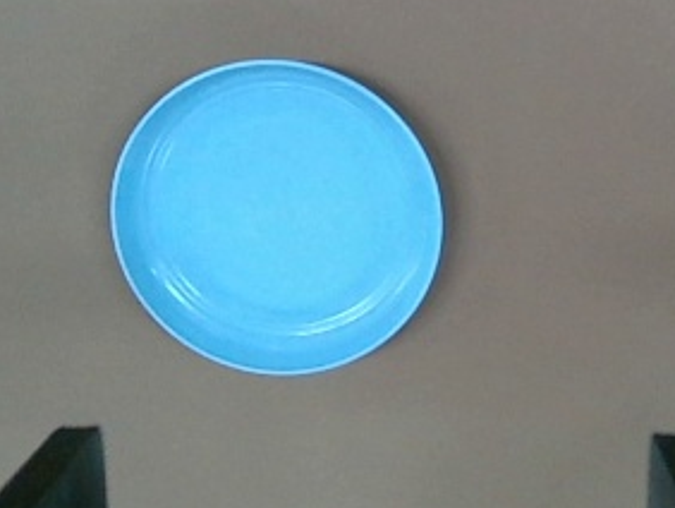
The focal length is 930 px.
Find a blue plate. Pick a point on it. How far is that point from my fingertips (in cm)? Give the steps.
Where the fingertips would meet: pixel (385, 456), depth: about 16.4 cm
Blue plate: pixel (278, 192), depth: about 56.8 cm
Ahead = object depth - fingertip depth = 56.8 - 16.4 = 40.4 cm
Right of the fingertips: about -9.2 cm
Down from the fingertips: about -1.4 cm
Straight-line distance = sqrt(ahead^2 + right^2 + down^2) = sqrt(40.4^2 + (-9.2)^2 + (-1.4)^2) = 41.5 cm
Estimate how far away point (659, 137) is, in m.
0.561
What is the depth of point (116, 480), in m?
0.624
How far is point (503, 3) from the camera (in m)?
0.544
